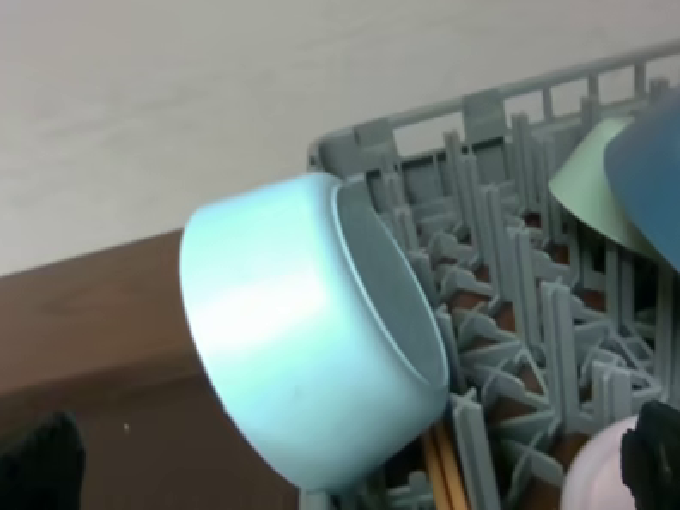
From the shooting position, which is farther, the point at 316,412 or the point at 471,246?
the point at 471,246

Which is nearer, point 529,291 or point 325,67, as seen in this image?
point 529,291

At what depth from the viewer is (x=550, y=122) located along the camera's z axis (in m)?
0.467

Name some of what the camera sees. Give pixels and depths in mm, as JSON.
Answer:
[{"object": "white bowl", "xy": [301, 340], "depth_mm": 161}]

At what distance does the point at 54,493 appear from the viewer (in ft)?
0.286

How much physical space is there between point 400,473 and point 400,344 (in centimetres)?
12.5

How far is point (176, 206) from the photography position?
2.048 ft

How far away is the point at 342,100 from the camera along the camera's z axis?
22.62 inches

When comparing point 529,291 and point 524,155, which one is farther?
point 524,155

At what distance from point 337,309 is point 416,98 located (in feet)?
1.498

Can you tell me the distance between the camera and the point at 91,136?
584 millimetres

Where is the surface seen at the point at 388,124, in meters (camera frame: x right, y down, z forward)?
(0.041, -0.109, 0.466)

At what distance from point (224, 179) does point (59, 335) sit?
228 millimetres

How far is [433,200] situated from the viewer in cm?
49.4

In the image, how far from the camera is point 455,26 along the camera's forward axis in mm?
545

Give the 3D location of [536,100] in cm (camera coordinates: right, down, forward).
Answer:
(20.1, -15.8, 56.3)

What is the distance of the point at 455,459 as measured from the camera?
25.4 centimetres

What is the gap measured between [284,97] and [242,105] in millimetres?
44
